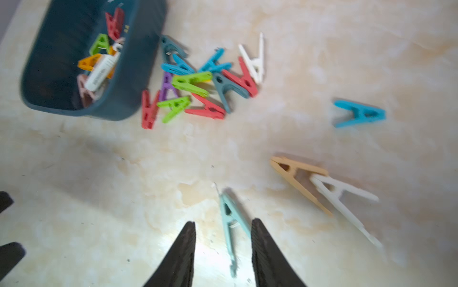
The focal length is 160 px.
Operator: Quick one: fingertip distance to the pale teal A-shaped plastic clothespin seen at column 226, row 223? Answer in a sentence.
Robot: The fingertips are 10.1 cm from the pale teal A-shaped plastic clothespin seen at column 226, row 223.
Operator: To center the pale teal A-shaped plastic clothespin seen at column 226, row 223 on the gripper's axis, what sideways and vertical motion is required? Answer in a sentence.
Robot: Aligning the claw with the pale teal A-shaped plastic clothespin seen at column 226, row 223 in the gripper frame takes 0.1 cm right and 7.7 cm down.
